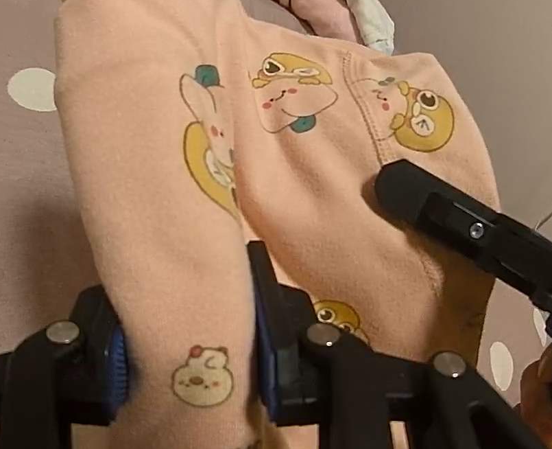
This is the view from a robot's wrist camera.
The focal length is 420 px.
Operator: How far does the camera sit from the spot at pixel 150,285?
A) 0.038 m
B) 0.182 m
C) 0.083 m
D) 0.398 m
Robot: C
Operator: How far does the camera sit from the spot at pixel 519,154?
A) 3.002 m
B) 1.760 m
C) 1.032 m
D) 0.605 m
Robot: C
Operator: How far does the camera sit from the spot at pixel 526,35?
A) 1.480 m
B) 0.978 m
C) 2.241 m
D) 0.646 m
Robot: B
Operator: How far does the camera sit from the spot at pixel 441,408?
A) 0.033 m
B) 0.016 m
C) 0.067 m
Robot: C
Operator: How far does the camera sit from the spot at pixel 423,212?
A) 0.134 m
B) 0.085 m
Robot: A
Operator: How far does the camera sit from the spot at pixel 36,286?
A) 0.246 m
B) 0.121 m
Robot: A
